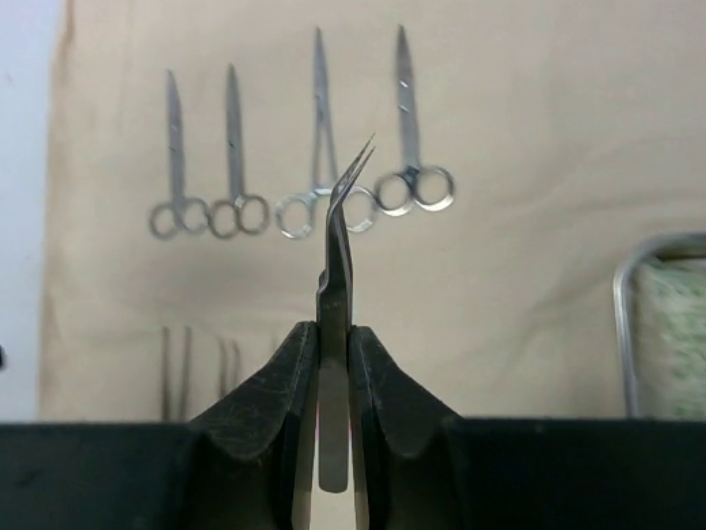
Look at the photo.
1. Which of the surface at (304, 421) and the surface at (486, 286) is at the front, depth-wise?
The surface at (304, 421)
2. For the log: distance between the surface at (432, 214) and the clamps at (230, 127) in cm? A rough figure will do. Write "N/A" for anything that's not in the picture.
17 cm
